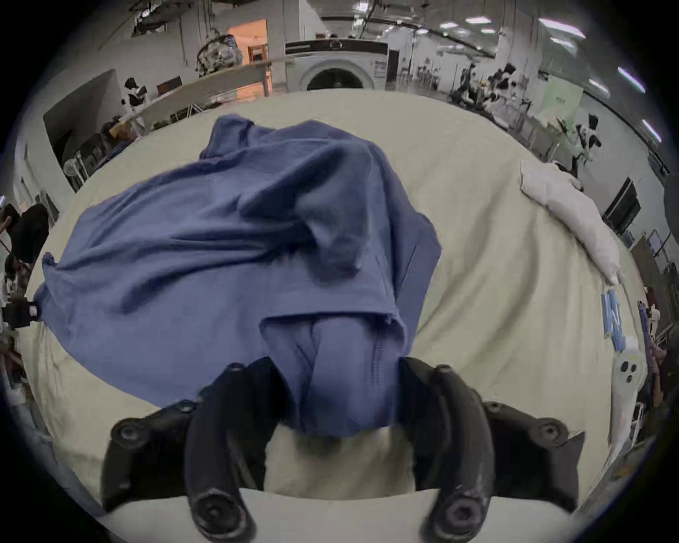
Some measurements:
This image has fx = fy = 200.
Input: Which one is more in the foreground, the spot at (309, 343) or the spot at (229, 146)?
Output: the spot at (309, 343)
Input: Where along the depth axis is the spot at (464, 177), counting from the camera?
Output: 19.4 cm
Input: Roughly how far is the spot at (464, 177) from the spot at (348, 321) in the actual scene?
Output: 22.5 cm
Input: Range to the spot at (403, 366)?
Output: 8.1 cm
Input: need distance the spot at (308, 321) to the spot at (403, 366)
Output: 4.9 cm
